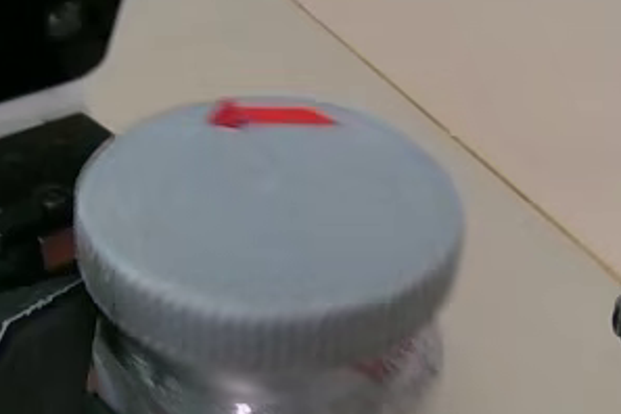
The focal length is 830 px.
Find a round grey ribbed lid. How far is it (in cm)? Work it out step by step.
Position in the image: (254, 245)
Edges: (78, 234), (461, 234)
Apparent size = 461 - 78 = 383 px
True size ≈ 4.6 cm
Distance from the camera = focal length · true size / apparent size = 830 · 4.6 / 383 = 10.0 cm
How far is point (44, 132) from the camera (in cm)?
17.2
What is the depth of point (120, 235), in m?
0.096
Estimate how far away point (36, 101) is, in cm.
16.5
